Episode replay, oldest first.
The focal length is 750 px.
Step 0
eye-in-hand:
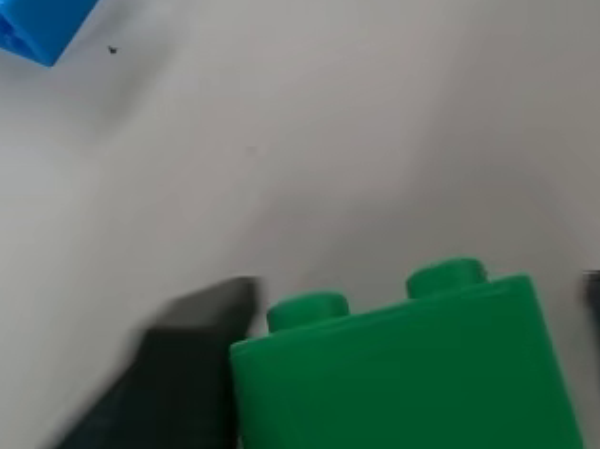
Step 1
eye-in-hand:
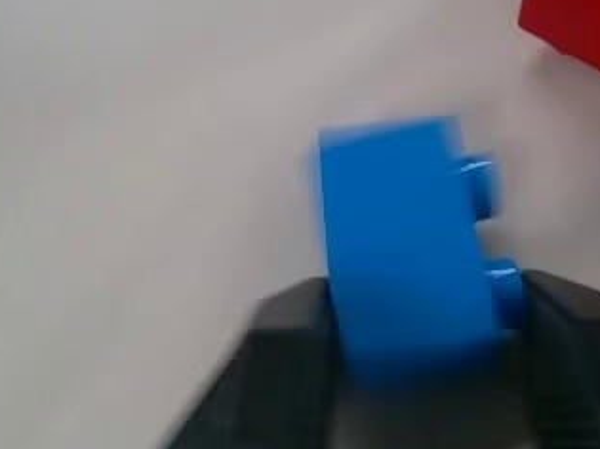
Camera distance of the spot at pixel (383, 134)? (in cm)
10.2 cm
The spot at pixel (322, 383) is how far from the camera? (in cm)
7.3 cm
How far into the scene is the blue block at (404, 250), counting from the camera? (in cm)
9.3 cm
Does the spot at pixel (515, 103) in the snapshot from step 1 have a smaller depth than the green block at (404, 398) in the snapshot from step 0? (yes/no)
No
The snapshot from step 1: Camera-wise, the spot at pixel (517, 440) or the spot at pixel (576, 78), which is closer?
The spot at pixel (517, 440)
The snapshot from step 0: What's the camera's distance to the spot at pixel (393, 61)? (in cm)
13.0 cm
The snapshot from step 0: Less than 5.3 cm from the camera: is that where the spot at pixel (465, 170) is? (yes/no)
No
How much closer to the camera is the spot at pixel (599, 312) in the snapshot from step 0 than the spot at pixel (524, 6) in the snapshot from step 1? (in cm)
2.6 cm
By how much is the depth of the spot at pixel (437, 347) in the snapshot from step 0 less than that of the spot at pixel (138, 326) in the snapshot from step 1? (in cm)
3.2 cm
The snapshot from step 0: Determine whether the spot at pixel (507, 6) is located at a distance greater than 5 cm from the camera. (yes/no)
Yes
